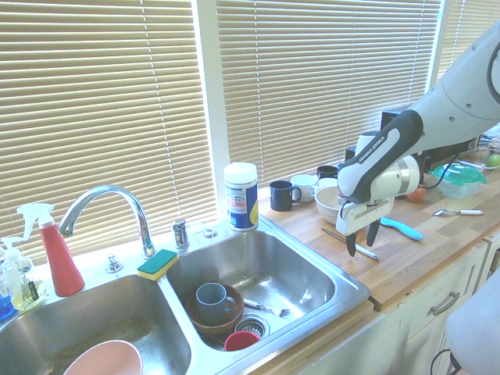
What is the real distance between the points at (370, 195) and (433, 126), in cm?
20.0
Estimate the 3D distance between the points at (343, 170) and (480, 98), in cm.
28.2
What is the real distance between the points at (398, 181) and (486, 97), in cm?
25.3
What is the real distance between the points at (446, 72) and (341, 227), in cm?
42.8
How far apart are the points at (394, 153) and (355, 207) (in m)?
0.262
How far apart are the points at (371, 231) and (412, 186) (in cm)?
26.3
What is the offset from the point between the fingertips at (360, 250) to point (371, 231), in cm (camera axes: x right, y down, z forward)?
3.1, -5.4, -0.2
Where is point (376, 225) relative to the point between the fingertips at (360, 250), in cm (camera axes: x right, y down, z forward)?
3.7, -7.5, -2.1
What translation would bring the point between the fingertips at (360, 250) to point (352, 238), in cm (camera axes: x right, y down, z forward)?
-4.5, -4.5, -6.6
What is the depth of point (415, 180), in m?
0.658
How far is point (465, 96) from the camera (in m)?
0.440
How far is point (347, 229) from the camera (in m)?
0.784
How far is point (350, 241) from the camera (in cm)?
83.7
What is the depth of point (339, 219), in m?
0.790
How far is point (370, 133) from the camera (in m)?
0.729
